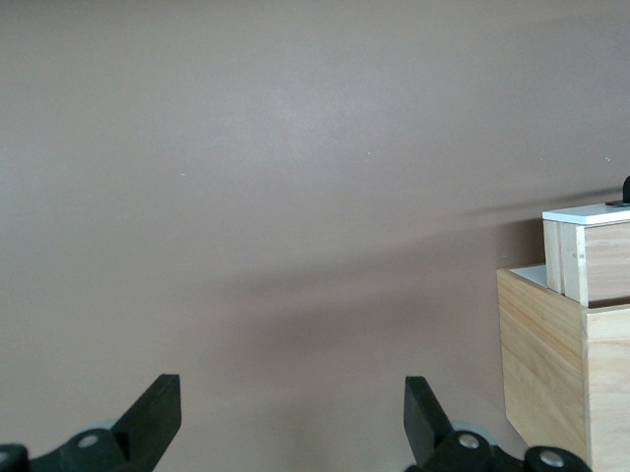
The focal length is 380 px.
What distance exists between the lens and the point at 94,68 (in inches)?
21.16

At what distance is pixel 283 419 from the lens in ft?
2.063

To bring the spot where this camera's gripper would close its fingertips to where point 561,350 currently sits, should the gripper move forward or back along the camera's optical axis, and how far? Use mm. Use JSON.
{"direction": "forward", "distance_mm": 274}

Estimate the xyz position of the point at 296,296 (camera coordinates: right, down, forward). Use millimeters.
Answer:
(-33, 88, 595)

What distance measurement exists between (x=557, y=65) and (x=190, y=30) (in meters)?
0.524

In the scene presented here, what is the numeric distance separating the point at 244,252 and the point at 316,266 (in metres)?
0.112

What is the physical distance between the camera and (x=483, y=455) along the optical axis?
0.321 ft

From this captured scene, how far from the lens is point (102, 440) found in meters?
0.106

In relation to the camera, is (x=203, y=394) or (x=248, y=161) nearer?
(x=248, y=161)

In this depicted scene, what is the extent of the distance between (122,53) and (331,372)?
1.864ft

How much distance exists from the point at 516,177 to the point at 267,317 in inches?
17.12

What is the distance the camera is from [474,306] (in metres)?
0.600

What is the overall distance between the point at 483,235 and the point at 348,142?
25.0 cm

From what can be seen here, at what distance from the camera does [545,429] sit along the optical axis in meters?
0.491

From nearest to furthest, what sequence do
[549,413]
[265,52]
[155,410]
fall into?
[155,410]
[549,413]
[265,52]

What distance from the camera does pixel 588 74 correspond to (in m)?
0.544

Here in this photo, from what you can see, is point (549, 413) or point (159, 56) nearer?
point (549, 413)

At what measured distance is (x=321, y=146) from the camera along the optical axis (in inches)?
21.94

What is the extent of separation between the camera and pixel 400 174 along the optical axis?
0.565 m

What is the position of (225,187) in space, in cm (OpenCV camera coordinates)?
(-13.7, -7.9, 56.7)

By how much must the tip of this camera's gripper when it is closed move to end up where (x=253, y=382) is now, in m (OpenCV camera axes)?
(-0.094, 0.168, 0.453)

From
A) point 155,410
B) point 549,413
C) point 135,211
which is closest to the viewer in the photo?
point 155,410

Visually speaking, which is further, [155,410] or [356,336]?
[356,336]

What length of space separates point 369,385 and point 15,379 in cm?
57.6

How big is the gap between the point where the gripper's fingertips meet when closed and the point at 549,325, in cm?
41.5

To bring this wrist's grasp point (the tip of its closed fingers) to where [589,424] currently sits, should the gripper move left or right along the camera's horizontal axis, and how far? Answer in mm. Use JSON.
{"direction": "right", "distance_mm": 297}

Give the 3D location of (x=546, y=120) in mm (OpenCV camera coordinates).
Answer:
(335, -176, 554)
